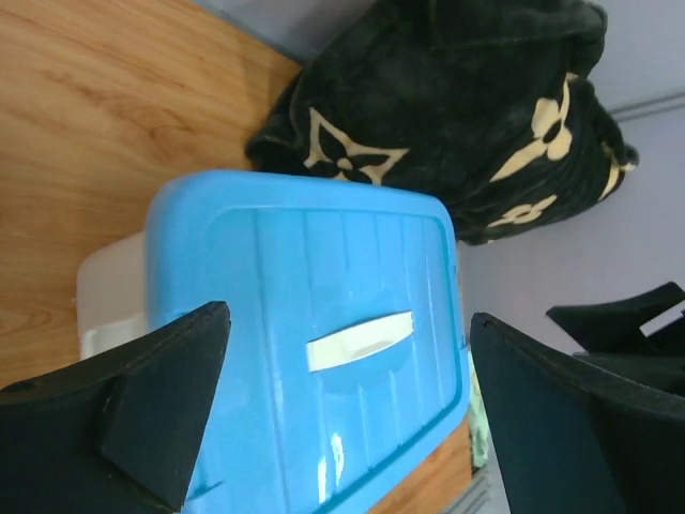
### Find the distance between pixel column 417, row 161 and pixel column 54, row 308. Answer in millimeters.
384 mm

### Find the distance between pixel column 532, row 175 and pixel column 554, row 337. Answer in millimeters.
454 mm

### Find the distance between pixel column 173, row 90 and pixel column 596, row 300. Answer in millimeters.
824 mm

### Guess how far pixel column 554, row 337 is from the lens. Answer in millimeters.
872 mm

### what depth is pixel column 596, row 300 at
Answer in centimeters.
82.6 cm

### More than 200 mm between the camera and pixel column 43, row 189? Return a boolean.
True

